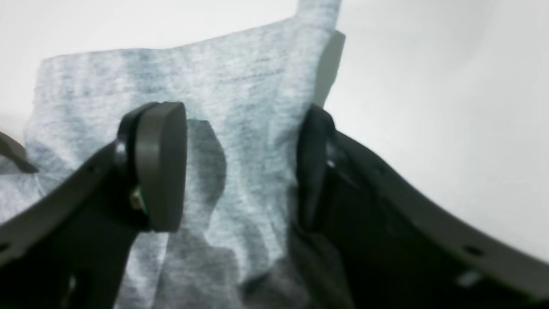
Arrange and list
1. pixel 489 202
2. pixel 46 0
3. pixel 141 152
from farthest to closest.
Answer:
pixel 46 0
pixel 489 202
pixel 141 152

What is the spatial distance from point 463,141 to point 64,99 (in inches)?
6.10

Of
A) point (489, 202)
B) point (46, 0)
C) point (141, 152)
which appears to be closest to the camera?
point (141, 152)

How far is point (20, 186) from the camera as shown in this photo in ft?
0.398

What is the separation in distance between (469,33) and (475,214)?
6.5 cm

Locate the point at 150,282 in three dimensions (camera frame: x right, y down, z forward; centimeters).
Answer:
(-4.7, 4.8, 11.3)

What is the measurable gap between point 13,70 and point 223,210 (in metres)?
0.140

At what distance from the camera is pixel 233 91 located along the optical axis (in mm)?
114

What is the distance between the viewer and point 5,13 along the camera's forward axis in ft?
0.503

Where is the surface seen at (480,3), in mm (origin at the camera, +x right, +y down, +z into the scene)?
(74, -55, 112)

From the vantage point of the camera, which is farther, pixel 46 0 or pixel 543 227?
pixel 46 0

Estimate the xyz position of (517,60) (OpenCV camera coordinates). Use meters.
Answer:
(0.084, -0.033, 0.109)

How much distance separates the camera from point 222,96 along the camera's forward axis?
115 millimetres

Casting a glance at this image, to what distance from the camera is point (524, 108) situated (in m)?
0.108

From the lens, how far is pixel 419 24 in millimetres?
116

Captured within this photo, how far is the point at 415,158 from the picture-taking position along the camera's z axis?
114 millimetres

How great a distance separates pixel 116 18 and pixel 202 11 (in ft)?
0.150

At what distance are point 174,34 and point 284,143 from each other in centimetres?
7.3

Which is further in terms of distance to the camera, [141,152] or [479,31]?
[479,31]

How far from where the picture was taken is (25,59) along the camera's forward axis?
148 mm

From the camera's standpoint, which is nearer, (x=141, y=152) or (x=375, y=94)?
(x=141, y=152)

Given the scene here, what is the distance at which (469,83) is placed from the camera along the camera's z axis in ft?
0.366

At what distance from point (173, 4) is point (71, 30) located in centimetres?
5.7
